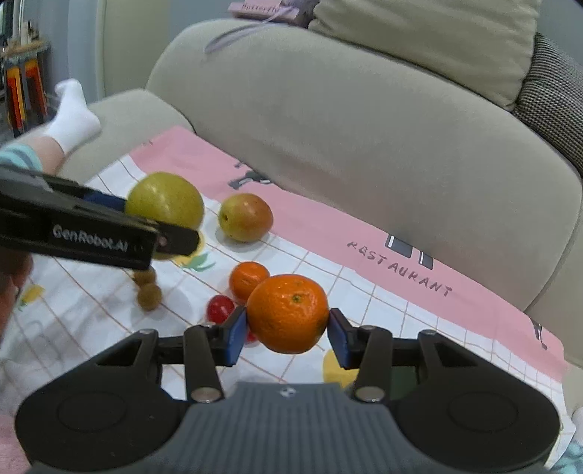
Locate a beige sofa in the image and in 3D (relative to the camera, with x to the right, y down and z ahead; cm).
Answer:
(367, 138), at (12.2, -15.8, 41.7)

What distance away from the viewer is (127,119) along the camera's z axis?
473mm

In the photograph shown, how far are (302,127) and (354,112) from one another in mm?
92

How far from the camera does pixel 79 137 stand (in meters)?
0.38

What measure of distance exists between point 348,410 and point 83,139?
0.57 meters

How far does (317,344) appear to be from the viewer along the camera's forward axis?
0.27 meters

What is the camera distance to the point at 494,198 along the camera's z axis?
35.9 centimetres

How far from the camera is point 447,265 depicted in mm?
416

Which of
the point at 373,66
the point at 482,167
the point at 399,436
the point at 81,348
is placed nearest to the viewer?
the point at 399,436

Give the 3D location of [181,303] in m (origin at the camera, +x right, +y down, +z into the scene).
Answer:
(-0.115, 0.069, 0.273)

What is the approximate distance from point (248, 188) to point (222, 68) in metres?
0.28

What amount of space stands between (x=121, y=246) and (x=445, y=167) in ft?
1.42

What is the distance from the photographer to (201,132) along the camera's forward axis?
546 millimetres

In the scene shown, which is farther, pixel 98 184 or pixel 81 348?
pixel 98 184

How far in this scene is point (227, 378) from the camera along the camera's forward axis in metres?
0.23

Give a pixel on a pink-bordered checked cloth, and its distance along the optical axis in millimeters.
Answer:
(367, 257), 379 millimeters

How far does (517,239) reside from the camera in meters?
0.35

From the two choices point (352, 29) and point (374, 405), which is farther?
point (352, 29)

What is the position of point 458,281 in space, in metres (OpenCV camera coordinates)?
(0.261, 0.067, 0.379)

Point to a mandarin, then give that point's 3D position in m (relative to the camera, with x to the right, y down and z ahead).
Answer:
(287, 314), at (-0.002, 0.036, 0.127)
